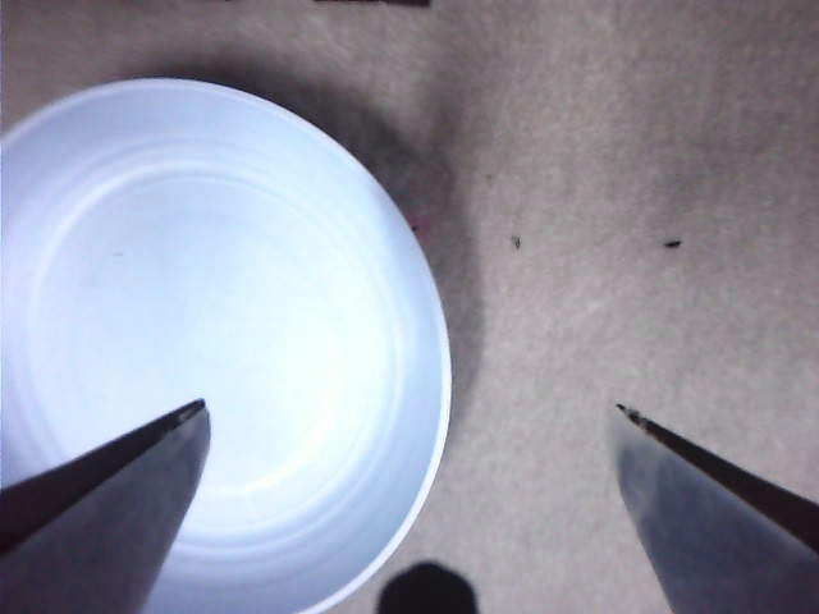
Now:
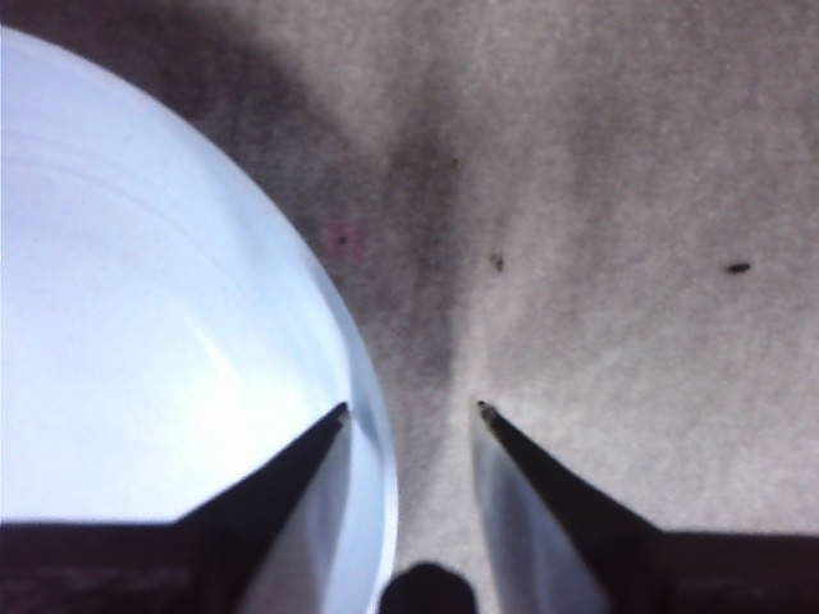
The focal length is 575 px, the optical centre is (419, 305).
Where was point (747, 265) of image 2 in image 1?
[679, 242]
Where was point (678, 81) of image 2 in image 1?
[626, 127]
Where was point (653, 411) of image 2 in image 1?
[624, 346]
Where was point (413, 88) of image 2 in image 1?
[464, 132]
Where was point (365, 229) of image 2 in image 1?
[430, 220]
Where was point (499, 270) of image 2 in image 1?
[517, 247]
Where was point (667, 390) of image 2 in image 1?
[632, 330]
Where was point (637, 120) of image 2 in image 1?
[602, 151]
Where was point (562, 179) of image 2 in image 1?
[557, 187]
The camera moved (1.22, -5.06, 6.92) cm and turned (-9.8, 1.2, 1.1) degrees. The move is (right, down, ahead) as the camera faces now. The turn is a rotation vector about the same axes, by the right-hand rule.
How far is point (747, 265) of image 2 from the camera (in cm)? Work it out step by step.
Same point in image 1: (679, 242)
Lens distortion: small
Corrected for the turn = (679, 242) rotated by (9.8, -1.2, -1.1) degrees = (671, 136)
Parallax in y = 136 - 265 = -129 px
Pixels from centre = 136 - 305 = -169 px
Depth = (focal length * move down - pixels from centre * move ahead) / parallax = (575 * (-5.06) - (-169) * 6.92) / (-129) = (-2909.5 - (-1169.48)) / (-129) = -1740.02 / (-129) = 13.5 cm
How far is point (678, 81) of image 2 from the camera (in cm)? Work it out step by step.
Same point in image 1: (626, 127)
Lens distortion: small
Corrected for the turn = (626, 127) rotated by (9.8, -1.2, -1.1) degrees = (622, 10)
Parallax in y = 10 - 81 = -71 px
Pixels from centre = 10 - 305 = -295 px
Depth = (focal length * move down - pixels from centre * move ahead) / parallax = (575 * (-5.06) - (-295) * 6.92) / (-71) = (-2909.5 - (-2041.4)) / (-71) = -868.1 / (-71) = 12.2 cm
